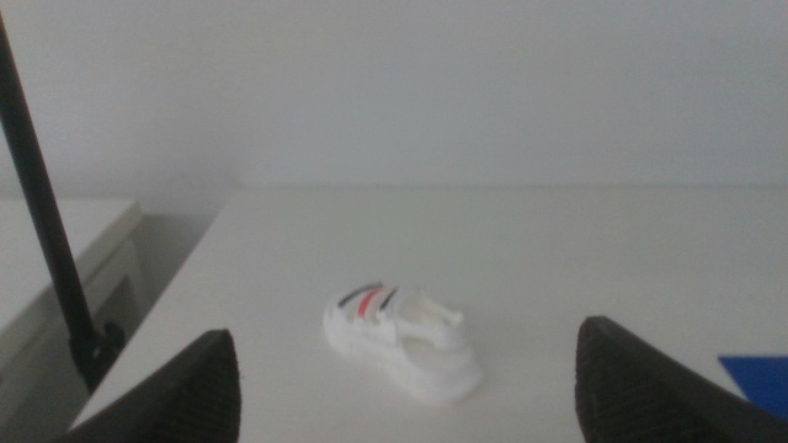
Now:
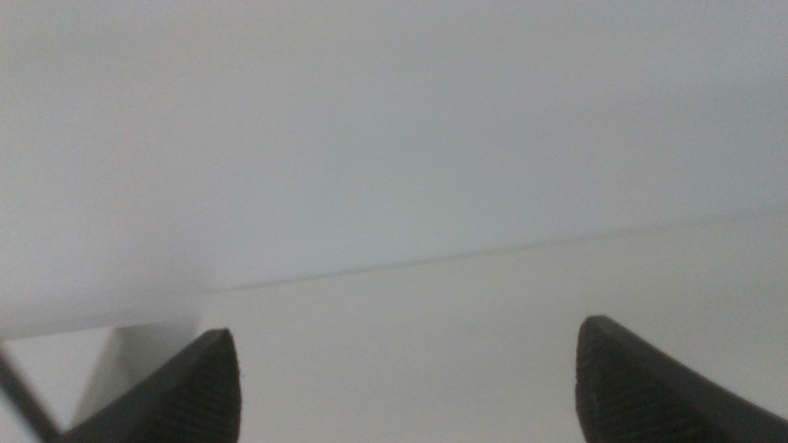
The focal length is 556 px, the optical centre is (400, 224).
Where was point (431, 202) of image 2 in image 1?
[474, 121]
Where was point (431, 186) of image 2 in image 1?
[477, 102]
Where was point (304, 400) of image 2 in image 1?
[317, 268]
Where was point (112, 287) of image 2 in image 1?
[144, 164]
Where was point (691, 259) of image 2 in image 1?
[741, 212]
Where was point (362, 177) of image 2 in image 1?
[409, 81]
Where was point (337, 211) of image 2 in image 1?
[379, 115]
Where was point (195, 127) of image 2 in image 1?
[256, 0]
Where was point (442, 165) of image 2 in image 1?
[491, 80]
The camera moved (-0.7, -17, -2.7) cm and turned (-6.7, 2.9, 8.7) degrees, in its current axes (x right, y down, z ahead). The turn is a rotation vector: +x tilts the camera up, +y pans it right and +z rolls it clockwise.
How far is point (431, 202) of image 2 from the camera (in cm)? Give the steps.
In image 1: (474, 121)
Lens distortion: small
Corrected for the turn = (474, 121) rotated by (6.7, -2.9, -8.7) degrees = (426, 45)
Shift in y = 45 - 202 = -157 px
Pixels from centre = 45 - 224 = -179 px
Depth = (focal length * move down - pixels from centre * move ahead) / shift = (556 * (-17) - (-179) * (-2.7)) / (-157) = (-9452 - 483.3) / (-157) = -9935.3 / (-157) = 63.3 cm
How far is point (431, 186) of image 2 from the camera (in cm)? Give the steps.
In image 1: (477, 102)
Lens distortion: small
Corrected for the turn = (477, 102) rotated by (6.7, -2.9, -8.7) degrees = (426, 24)
Shift in y = 24 - 186 = -162 px
Pixels from centre = 24 - 224 = -200 px
Depth = (focal length * move down - pixels from centre * move ahead) / shift = (556 * (-17) - (-200) * (-2.7)) / (-162) = (-9452 - 540) / (-162) = -9992 / (-162) = 61.7 cm
